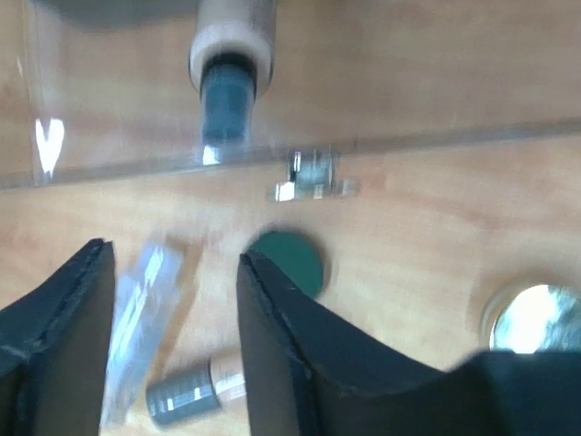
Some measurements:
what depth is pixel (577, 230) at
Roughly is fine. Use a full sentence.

The distance from the camera to pixel (577, 230) is 0.35 m.

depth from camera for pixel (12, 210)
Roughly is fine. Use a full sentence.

The distance from the camera to pixel (12, 210) is 0.41 m.

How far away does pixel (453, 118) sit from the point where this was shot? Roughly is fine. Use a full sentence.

Seen from the camera, pixel (453, 118) lies at a depth of 0.36 m.

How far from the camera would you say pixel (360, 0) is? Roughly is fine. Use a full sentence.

The range from the camera to pixel (360, 0) is 0.37 m.

